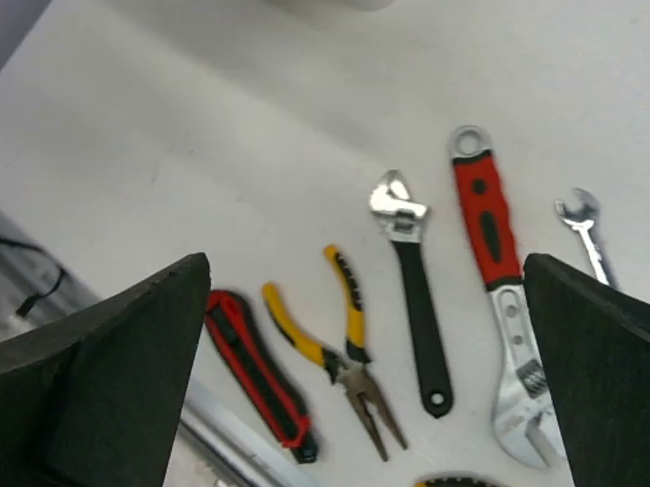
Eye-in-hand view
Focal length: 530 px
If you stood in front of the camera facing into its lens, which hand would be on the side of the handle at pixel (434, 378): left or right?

left

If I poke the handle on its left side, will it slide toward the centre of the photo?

no

